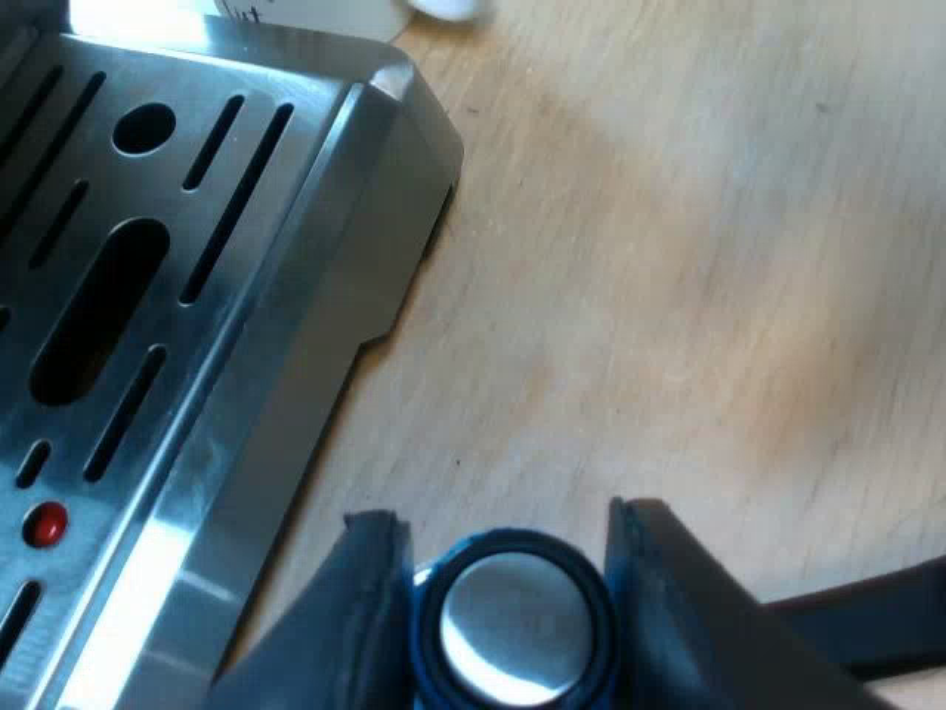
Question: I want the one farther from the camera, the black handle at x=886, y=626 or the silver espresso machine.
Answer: The silver espresso machine

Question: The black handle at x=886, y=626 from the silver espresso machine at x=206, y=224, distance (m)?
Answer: 0.191 m

